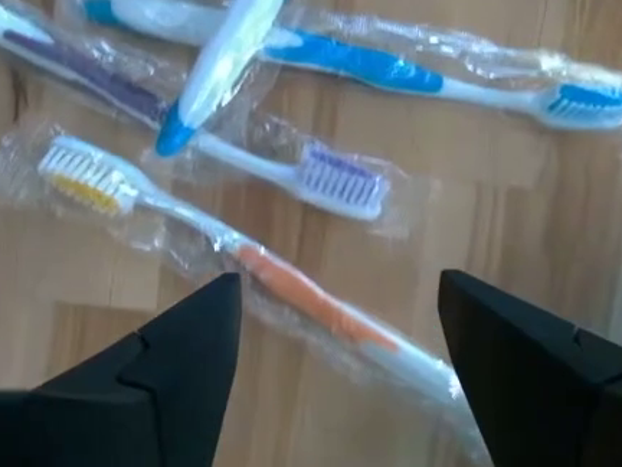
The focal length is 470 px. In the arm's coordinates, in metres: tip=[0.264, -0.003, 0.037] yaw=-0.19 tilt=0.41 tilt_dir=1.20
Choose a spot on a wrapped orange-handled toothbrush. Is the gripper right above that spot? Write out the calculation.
Wrapped orange-handled toothbrush: pixel (303, 299)
Going straight down, the gripper lands at: (327, 269)
Gap right in the picture ≈ -0.007 m
Gap up in the picture ≈ -0.010 m
Picture right, in the arm's axes = (cos(yaw), sin(yaw)) = (cos(-0.19), sin(-0.19)) = (0.982, -0.189)
Picture up, in the arm's axes = (-sin(yaw), cos(yaw)) = (0.189, 0.982)
Move = gap right × picture right + gap up × picture up = -0.007 × (0.982, -0.189) + (-0.010) × (0.189, 0.982) = (-0.009, -0.008) m
New position = tip + move = (0.264, -0.003) + (-0.009, -0.008) = (0.255, -0.011) m
Length of the move = √((-0.009)² + (-0.008)²) = 0.012 m
Lined up (within 0.02 m)? 0.012 < 0.02, so yes
